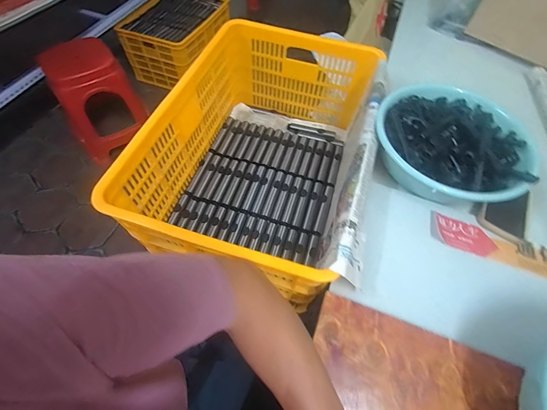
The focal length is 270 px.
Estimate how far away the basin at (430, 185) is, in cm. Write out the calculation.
Edges: (379, 143), (533, 143)
Actual size ~ 31.7 cm
Apparent size = 533 - 379 = 154 px
Distance = focal length * actual size / apparent size = 270 * 31.7 / 154 = 55.6 cm
